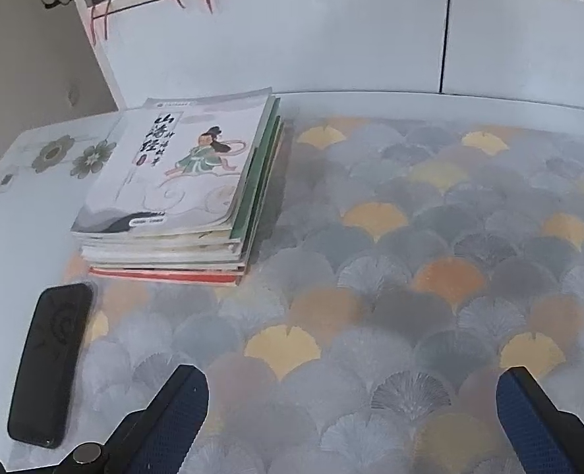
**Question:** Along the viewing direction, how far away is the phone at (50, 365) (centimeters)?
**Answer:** About 31.3 centimeters from the camera.

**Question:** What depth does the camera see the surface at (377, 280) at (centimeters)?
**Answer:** 32.4 centimeters.

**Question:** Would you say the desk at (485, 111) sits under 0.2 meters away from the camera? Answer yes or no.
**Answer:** no

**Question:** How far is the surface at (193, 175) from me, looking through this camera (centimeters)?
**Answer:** About 36.7 centimeters.

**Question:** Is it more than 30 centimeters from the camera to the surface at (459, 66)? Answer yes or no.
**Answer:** yes

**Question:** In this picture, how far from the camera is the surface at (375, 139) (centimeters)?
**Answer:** I'd say 44.7 centimeters.

